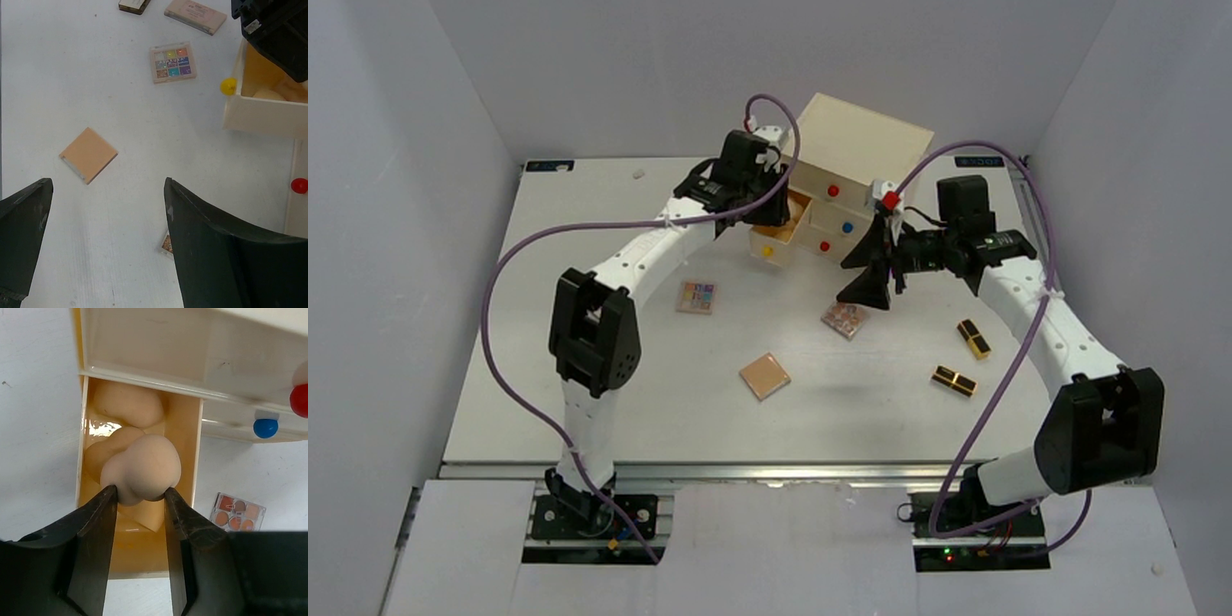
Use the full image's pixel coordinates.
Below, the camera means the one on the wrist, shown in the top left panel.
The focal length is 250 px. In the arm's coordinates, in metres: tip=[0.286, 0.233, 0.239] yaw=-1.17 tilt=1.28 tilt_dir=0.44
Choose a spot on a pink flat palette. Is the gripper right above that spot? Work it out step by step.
Pink flat palette: at (195, 15)
Spot straight below the gripper: (135, 228)
Error right in the image ≈ 0.119 m
Error up in the image ≈ 0.369 m
Image right, in the arm's axes = (cos(yaw), sin(yaw)) = (cos(-1.17), sin(-1.17)) = (0.390, -0.921)
Image up, in the arm's axes = (-sin(yaw), cos(yaw)) = (0.921, 0.390)
Move = error right × image right + error up × image up = 0.119 × (0.390, -0.921) + 0.369 × (0.921, 0.390) = (0.386, 0.034) m
New position = tip + move = (0.286, 0.233) + (0.386, 0.034) = (0.672, 0.267) m
Distance to move = √(0.386² + 0.034²) = 0.387 m
Lined up (within 0.02 m)? 0.387 ≥ 0.02, so no
